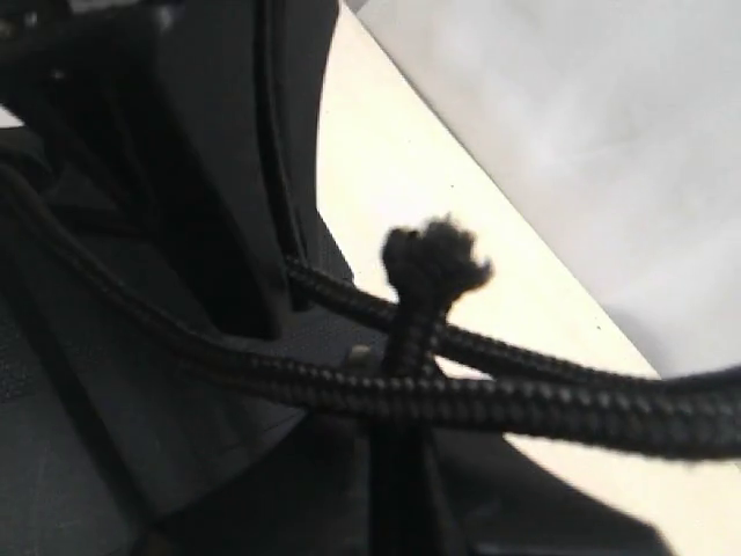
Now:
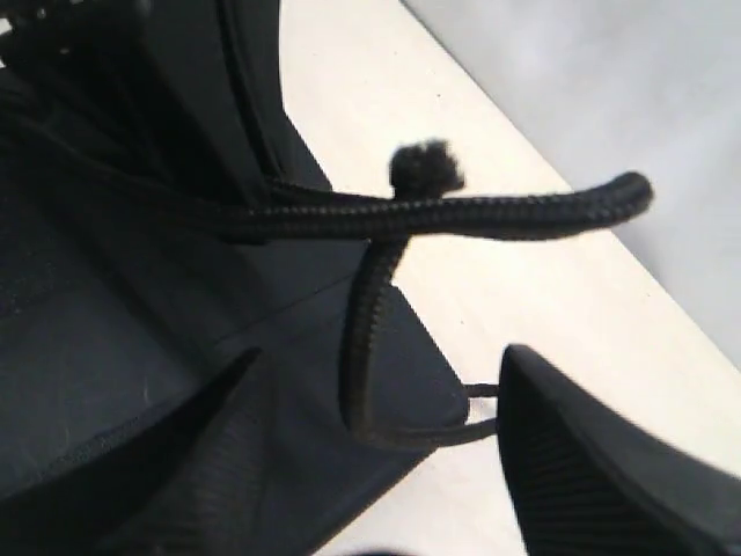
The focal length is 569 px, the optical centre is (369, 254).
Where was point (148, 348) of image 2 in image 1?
[144, 454]
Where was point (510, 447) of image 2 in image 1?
on the gripper
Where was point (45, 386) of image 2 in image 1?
[19, 498]
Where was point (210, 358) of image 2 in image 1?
[212, 469]
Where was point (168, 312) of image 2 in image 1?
[170, 411]
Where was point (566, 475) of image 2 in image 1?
on the gripper
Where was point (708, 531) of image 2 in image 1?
on the gripper
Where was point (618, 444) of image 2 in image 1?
on the gripper
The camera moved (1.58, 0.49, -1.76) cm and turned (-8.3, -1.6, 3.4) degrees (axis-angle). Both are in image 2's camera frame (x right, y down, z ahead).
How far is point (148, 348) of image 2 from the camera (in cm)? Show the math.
Same point in image 1: (144, 454)
Lens distortion: small
With the camera's turn undone = (144, 454) rotated by (8.3, 1.6, -3.4) degrees = (180, 375)
Parallax in x = 180 - 148 = 32 px
Pixels from centre = 180 - 369 = -189 px
Depth = (focal length * move right - pixels from centre * move ahead) / parallax = (569 * 1.58 - (-189) * (-1.76)) / 32 = (899.02 - 332.64) / 32 = 566.38 / 32 = 17.7 cm
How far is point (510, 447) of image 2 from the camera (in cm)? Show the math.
Same point in image 1: it moves with the camera, so can't triangulate
Estimated depth ≈ 11.5 cm
